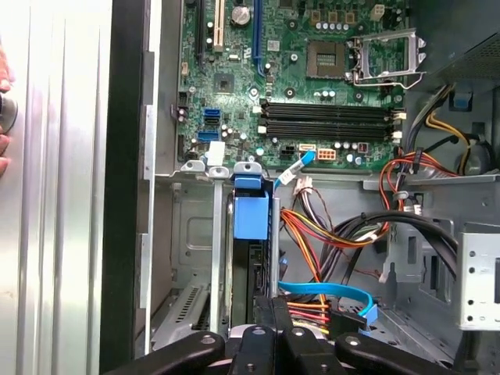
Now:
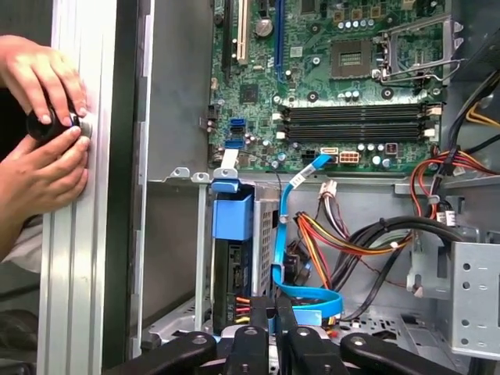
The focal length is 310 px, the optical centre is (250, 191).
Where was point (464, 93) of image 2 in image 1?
[416, 101]
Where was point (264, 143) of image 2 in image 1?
[242, 136]
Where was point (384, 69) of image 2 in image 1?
[356, 73]
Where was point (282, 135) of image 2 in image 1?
[263, 129]
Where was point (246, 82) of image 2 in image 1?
[221, 71]
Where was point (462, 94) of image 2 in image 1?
[415, 102]
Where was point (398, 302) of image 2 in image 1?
[364, 288]
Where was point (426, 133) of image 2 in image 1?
[394, 135]
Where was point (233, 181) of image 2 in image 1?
[256, 177]
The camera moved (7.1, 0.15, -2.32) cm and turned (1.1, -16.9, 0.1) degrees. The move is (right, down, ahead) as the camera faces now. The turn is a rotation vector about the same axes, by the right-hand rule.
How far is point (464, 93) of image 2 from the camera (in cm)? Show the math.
Match in image 1: (416, 101)
Lens distortion: small
Corrected for the turn = (416, 101) rotated by (-1.1, 16.9, -0.1) degrees = (559, 86)
Parallax in x = 559 - 464 = 95 px
Pixels from centre = 559 - 250 = 309 px
Depth = (focal length * move right - pixels from centre * move ahead) / parallax = (310 * 7.1 - 309 * (-2.32)) / 95 = (2201 - (-716.88)) / 95 = 2917.88 / 95 = 30.7 cm
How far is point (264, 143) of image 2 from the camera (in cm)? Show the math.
Match in image 1: (242, 136)
Lens distortion: small
Corrected for the turn = (242, 136) rotated by (-1.1, 16.9, -0.1) degrees = (335, 140)
Parallax in x = 335 - 264 = 71 px
Pixels from centre = 335 - 250 = 85 px
Depth = (focal length * move right - pixels from centre * move ahead) / parallax = (310 * 7.1 - 85 * (-2.32)) / 71 = (2201 - (-197.2)) / 71 = 2398.2 / 71 = 33.8 cm
